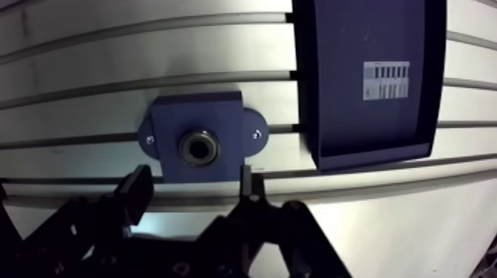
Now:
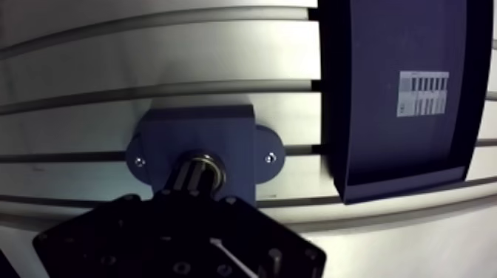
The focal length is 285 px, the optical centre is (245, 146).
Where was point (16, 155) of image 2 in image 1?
[37, 141]
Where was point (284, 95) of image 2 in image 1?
[267, 83]
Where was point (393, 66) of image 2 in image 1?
[358, 59]
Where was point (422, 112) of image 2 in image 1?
[386, 96]
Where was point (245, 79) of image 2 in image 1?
[235, 71]
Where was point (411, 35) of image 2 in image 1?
[373, 32]
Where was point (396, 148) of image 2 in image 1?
[364, 127]
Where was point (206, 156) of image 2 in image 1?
[204, 132]
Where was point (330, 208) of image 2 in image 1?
[310, 180]
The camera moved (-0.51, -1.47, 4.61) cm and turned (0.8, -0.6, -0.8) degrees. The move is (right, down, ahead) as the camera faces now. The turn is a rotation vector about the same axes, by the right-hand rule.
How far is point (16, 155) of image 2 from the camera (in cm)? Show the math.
In image 1: (37, 141)
Lens distortion: too large to triangulate
Depth: about 21.3 cm
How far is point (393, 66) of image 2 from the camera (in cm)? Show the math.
In image 1: (358, 59)
Lens distortion: too large to triangulate
Depth: about 17.7 cm
